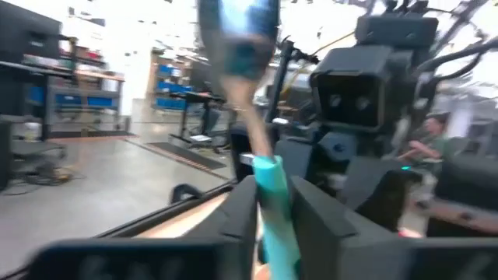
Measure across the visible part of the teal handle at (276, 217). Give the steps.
True size ~ 1.1 cm
Edges: (263, 220), (289, 215)
Apparent size = sqrt((289 - 263)**2 + (220 - 215)**2) = 26 px
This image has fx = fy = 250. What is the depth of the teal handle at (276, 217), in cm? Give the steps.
Depth = focal length * true size / apparent size = 250 * 1.1 / 26 = 10.6 cm
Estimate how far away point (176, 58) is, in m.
5.60
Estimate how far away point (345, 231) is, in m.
0.06
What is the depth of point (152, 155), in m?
3.76
